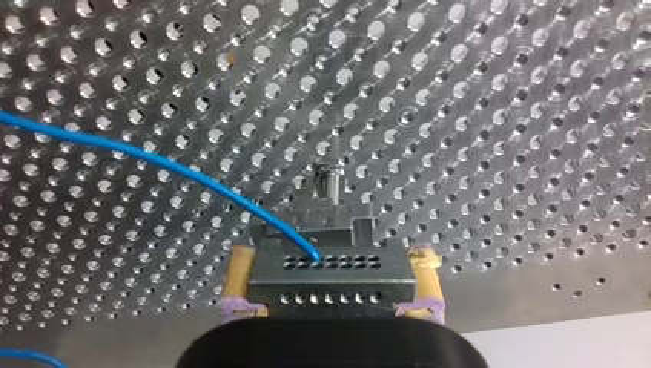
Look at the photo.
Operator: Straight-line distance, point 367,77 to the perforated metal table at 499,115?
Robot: ~3.1 in
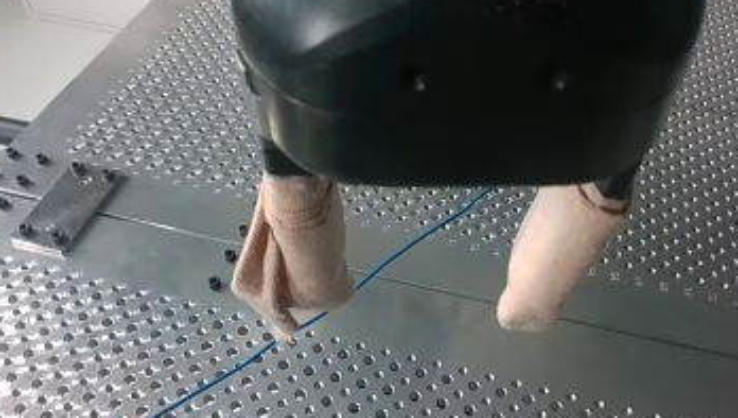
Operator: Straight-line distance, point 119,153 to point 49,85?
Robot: ~52.3 in
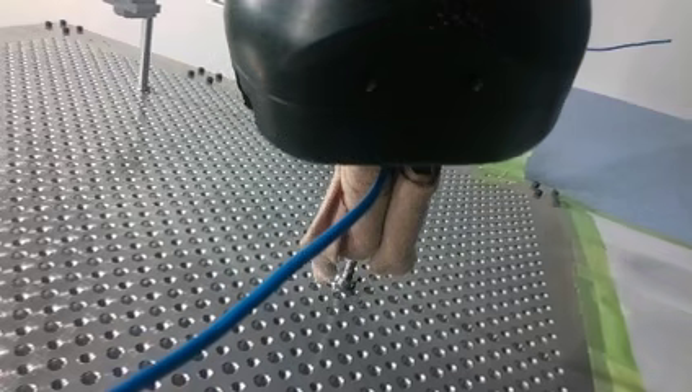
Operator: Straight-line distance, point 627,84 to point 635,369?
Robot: ~41.4 in
